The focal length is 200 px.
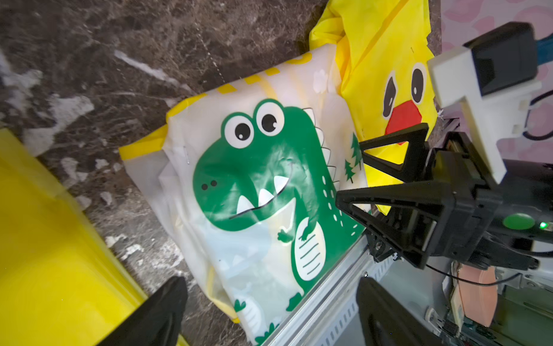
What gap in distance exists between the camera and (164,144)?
0.431ft

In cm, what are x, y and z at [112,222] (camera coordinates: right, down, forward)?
(-11.4, 3.2, 13.8)

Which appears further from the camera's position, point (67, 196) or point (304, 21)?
point (304, 21)

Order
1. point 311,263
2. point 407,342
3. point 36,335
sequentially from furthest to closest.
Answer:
point 311,263 > point 36,335 > point 407,342

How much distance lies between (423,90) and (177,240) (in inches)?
17.50

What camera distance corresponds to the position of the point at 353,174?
0.752 feet

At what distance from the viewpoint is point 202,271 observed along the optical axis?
0.163 meters

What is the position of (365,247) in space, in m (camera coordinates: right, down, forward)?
(0.149, 0.117, 0.344)

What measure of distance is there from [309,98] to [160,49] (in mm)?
120

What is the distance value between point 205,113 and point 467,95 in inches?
6.73

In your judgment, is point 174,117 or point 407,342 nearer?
point 407,342

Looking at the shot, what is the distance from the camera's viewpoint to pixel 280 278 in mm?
185

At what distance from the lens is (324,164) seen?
7.41 inches

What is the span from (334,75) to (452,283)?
76.3 centimetres

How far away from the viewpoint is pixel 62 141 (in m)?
0.118

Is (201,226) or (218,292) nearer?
(201,226)

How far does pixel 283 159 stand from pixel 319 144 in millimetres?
42

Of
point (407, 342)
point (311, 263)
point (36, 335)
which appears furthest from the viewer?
point (311, 263)

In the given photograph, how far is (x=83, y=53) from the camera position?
4.67 inches

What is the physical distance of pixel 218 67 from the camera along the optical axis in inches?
6.54

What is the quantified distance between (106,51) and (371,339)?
207 millimetres

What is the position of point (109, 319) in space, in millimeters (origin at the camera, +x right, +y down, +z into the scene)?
(-113, 93, 134)

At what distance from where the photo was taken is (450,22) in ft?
1.428
